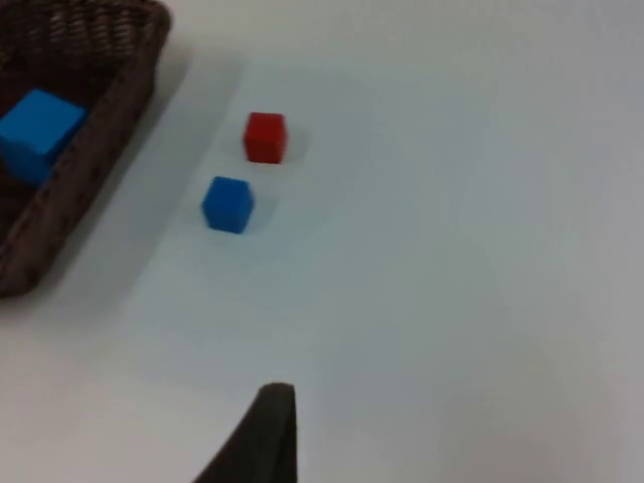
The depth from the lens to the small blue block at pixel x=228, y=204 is 46 centimeters.
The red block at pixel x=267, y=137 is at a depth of 49 centimeters.
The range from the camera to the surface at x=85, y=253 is 48 centimeters.
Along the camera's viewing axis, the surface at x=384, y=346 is 42 centimeters out.
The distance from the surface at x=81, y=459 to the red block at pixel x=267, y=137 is 27 centimeters.
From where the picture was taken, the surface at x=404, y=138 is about 52 centimeters away.
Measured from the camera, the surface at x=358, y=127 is 53 centimeters away.
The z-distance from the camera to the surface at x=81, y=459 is 38 centimeters.
